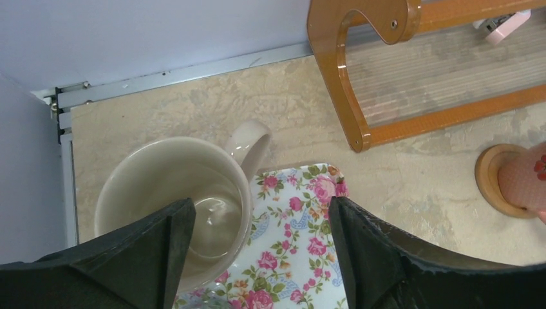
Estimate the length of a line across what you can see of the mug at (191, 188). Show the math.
Real span ≈ 8.7 cm
Edge pixels: (135, 151), (250, 228)
Span in pixels = √((250 − 135)² + (228 − 151)²) = 138 px
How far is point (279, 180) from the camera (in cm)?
31.0
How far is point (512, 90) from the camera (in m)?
0.365
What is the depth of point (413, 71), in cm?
36.7
